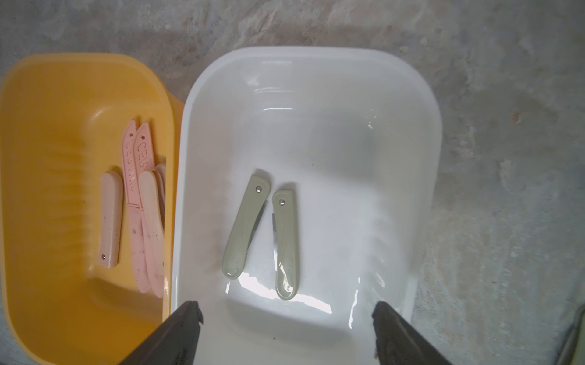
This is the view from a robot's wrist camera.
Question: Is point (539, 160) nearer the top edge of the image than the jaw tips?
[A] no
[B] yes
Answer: B

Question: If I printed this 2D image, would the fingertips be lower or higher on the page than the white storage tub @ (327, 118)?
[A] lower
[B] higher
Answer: A

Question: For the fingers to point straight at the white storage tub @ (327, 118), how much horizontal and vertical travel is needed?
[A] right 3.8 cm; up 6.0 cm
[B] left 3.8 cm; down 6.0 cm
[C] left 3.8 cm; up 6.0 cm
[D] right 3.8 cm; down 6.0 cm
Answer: A

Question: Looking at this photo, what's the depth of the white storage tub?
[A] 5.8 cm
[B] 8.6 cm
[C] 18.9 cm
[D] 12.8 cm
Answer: C

